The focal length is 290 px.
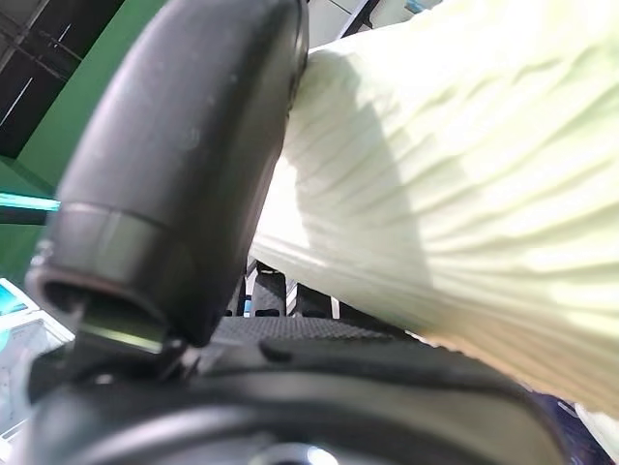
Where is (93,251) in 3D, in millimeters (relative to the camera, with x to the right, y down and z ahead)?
(-30, 3, 45)

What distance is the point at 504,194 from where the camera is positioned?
0.061 m

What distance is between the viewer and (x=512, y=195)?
0.198 feet

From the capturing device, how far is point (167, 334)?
0.050 metres

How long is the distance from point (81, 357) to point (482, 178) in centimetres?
8.4

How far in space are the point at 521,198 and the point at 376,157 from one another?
3.2 centimetres

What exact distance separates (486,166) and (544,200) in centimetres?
1.2

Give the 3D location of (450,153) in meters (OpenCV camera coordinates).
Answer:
(0.038, -0.018, 0.067)

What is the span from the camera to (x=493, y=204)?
0.203 feet

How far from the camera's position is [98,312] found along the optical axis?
4.9 centimetres

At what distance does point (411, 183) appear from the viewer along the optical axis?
0.071 m

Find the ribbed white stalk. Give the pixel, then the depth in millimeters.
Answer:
(463,174), 65 millimeters

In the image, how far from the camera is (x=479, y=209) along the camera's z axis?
0.063 m

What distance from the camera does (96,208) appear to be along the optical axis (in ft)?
0.154
